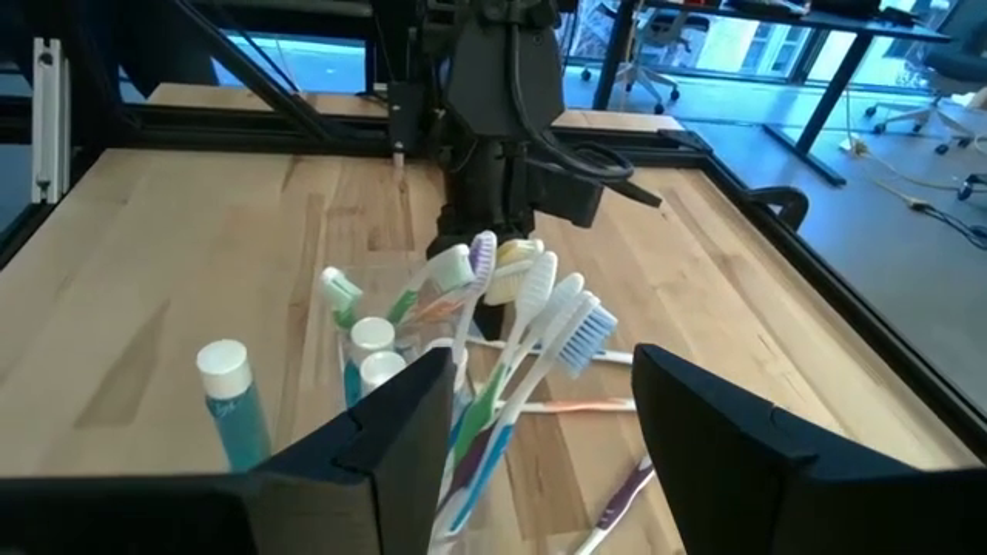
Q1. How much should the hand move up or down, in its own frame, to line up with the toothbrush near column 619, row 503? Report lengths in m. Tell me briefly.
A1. Move 0.181 m down.

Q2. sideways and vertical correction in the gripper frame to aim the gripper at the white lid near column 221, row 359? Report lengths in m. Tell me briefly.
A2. Move 0.147 m left and 0.066 m down.

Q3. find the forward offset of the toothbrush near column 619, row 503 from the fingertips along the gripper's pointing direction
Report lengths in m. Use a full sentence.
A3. The gripper's remaining advance to be level with the toothbrush near column 619, row 503 is 0.140 m.

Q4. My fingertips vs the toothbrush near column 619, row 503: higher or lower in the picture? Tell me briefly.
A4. In the picture, the fingertips appear higher than the toothbrush near column 619, row 503.

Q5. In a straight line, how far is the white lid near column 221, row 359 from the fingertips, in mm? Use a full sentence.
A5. The straight-line distance between the gripper tips and the white lid near column 221, row 359 is 198 mm.

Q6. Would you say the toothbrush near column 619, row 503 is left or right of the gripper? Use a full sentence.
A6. Horizontally, the toothbrush near column 619, row 503 is offset from the gripper to the right.

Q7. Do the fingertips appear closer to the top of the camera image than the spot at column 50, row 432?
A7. Yes.

